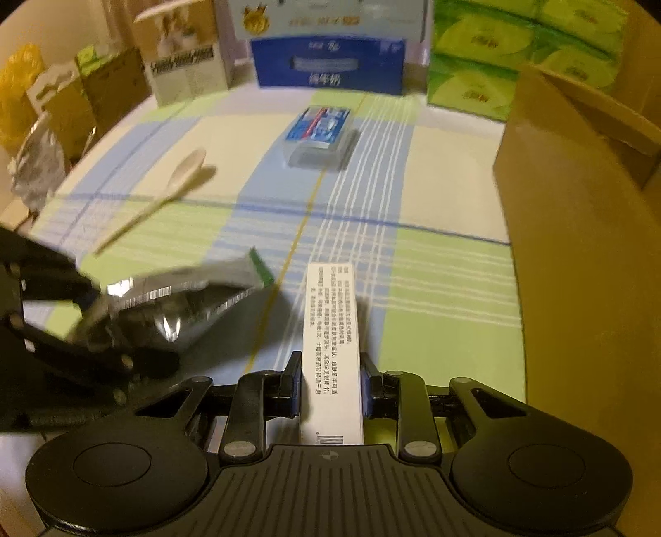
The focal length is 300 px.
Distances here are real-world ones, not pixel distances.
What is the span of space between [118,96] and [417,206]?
1.240 m

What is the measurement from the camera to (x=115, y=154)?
0.342 m

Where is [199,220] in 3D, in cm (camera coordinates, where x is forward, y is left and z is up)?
(25.2, 11.4, 5.8)

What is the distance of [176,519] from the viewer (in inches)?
1.39

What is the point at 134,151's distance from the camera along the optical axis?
33.9cm

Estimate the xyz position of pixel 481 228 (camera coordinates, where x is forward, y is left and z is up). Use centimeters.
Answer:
(23.3, -12.6, 4.8)

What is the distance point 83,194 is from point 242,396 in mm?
400

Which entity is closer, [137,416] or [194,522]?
[194,522]

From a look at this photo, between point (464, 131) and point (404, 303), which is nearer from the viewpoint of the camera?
point (404, 303)

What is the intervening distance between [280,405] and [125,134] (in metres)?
0.508

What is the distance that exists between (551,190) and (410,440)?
0.175 m

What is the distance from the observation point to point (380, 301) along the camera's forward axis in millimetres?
201

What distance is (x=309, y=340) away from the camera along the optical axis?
5.06 inches

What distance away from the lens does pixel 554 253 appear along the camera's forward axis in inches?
5.74

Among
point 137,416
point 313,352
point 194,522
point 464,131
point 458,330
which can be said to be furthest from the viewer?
point 464,131

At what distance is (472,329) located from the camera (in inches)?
7.33

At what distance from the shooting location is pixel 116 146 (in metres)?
0.358
